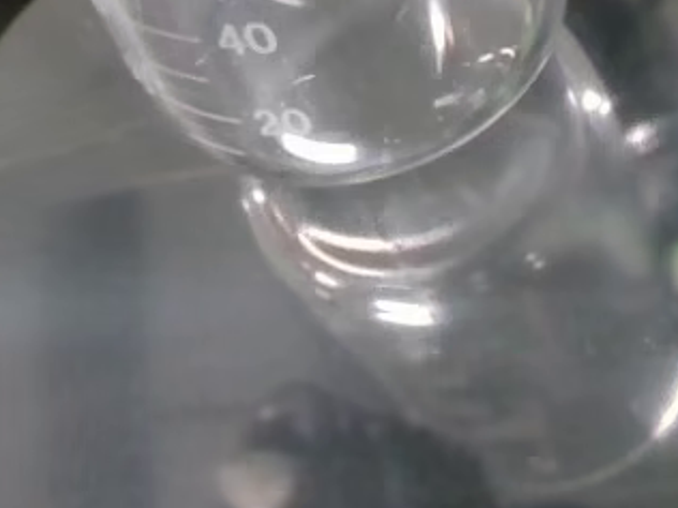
**Could you estimate how far the surface at (140, 247) is from the camera?**
19.0 centimeters.

**Depth estimate for the surface at (37, 395), please.**
18.4 centimeters.

**Checking: how far is the surface at (67, 326) from my camera right now?**
18.7 centimeters.

**Give me the depth of the surface at (28, 489).**
17.7 centimeters.

**What depth does the camera see the surface at (13, 367) at?**
18.7 centimeters.

